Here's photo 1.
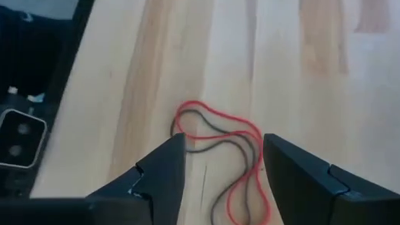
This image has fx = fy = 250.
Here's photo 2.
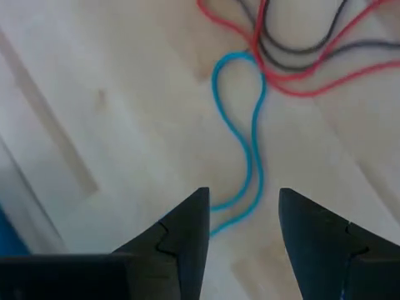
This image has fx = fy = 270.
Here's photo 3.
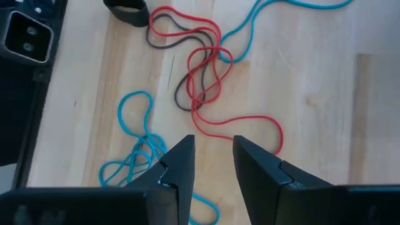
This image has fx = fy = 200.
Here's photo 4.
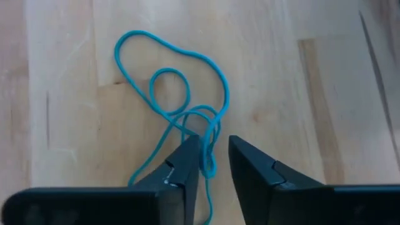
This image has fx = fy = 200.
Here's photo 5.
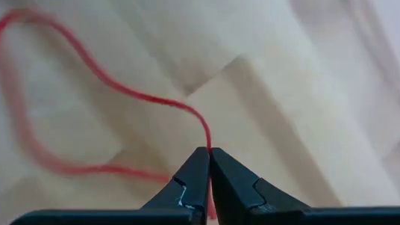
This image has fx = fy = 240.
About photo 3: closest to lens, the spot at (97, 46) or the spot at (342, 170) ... the spot at (342, 170)
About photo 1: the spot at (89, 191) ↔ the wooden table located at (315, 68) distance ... 0.234 m
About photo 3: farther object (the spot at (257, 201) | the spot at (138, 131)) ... the spot at (138, 131)
